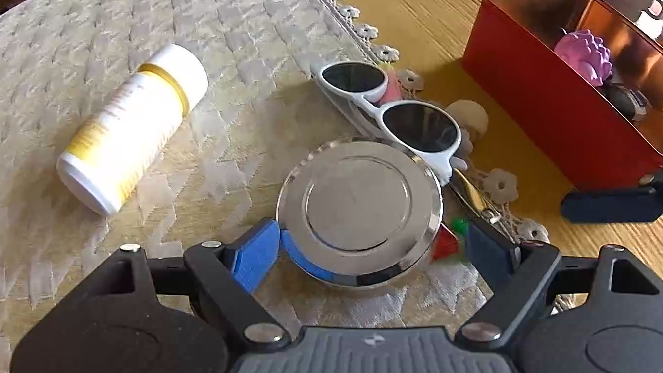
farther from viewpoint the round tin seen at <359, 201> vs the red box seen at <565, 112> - the red box
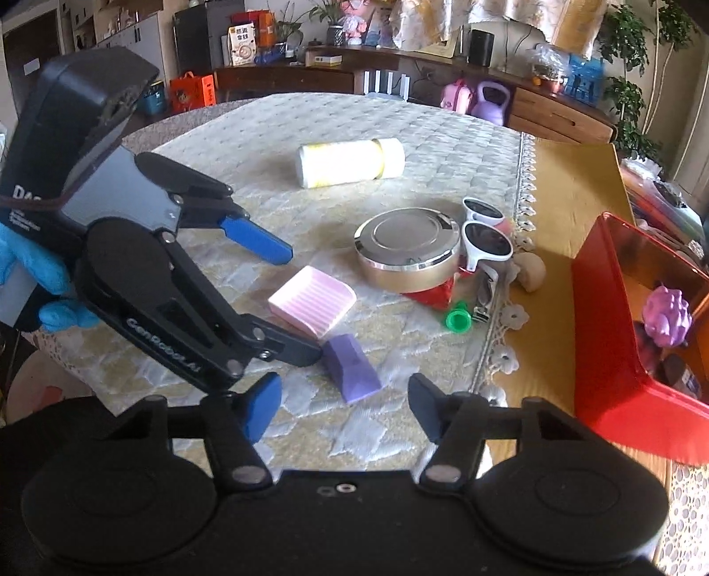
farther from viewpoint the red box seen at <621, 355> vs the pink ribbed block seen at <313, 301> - the pink ribbed block
